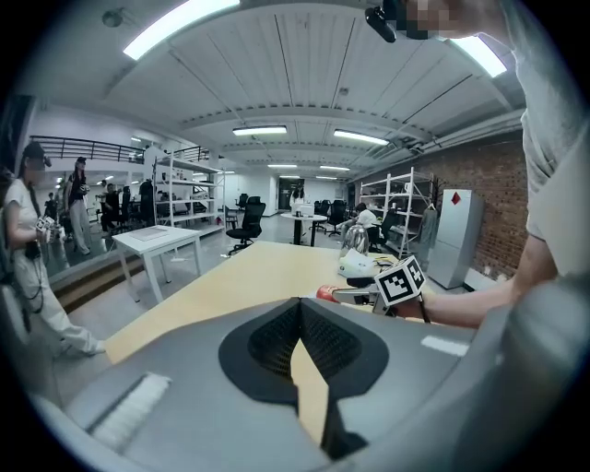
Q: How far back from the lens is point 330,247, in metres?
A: 3.16 m
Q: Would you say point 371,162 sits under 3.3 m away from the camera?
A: Nope
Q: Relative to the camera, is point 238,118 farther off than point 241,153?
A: Nope
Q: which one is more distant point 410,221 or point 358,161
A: Point 358,161
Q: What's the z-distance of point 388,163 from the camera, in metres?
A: 3.84 m
